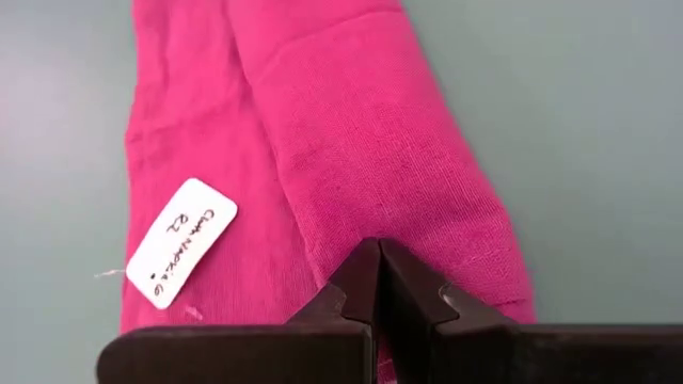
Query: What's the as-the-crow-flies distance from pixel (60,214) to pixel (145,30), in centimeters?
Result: 10.5 cm.
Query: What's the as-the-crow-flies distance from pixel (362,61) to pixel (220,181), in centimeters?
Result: 7.6 cm.
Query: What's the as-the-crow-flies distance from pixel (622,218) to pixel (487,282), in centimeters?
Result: 4.2 cm.
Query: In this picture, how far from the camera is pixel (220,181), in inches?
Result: 5.7 in.
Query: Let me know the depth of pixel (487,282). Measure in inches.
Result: 3.8 in.
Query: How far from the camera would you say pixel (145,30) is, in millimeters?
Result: 182 mm.
